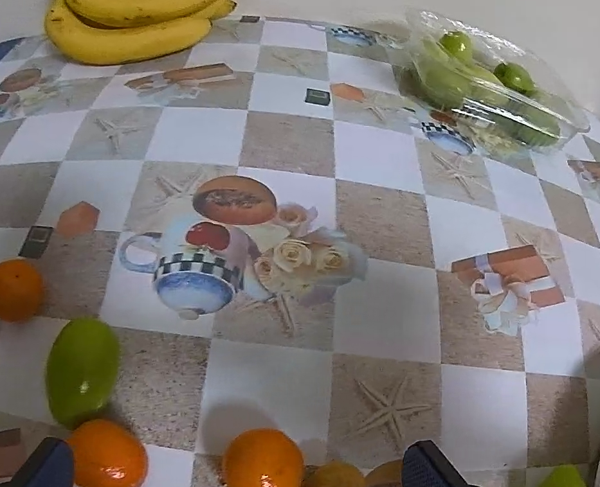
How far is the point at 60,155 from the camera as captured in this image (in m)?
0.26

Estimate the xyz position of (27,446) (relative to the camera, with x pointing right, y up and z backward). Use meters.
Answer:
(-0.144, -0.104, -0.153)

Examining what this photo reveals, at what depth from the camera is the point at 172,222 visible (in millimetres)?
239

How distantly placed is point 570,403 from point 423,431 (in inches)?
4.93

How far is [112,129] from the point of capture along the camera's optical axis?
28.0 centimetres

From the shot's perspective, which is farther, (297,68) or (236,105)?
(297,68)

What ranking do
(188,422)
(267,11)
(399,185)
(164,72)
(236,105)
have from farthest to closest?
(267,11), (164,72), (236,105), (399,185), (188,422)

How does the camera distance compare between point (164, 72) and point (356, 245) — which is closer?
point (356, 245)

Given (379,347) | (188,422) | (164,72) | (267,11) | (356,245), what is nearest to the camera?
(188,422)

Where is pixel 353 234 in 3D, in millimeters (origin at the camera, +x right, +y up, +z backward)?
(34, 6, -252)

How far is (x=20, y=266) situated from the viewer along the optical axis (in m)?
0.18

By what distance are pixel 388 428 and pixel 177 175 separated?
206 millimetres

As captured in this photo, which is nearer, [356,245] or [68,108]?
[356,245]

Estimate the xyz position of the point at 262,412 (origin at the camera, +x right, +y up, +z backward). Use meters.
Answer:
(-0.018, -0.085, -0.187)

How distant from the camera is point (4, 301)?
0.561ft

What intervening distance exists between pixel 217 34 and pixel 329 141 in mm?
201

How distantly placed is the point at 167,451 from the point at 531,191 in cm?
34.6

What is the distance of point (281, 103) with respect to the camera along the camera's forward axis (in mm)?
314

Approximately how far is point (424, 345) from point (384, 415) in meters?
0.05

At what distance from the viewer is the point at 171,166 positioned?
26.4 centimetres

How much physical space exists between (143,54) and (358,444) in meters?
0.37

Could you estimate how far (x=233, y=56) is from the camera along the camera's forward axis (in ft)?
1.16

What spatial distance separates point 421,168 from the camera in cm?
29.5
